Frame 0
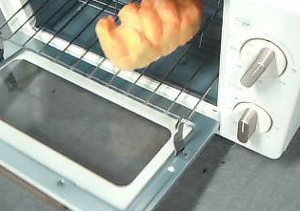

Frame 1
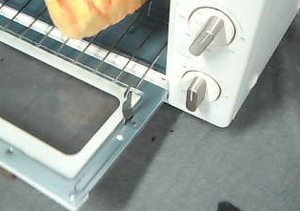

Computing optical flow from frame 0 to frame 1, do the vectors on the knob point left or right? left
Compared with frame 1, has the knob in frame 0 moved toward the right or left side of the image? right
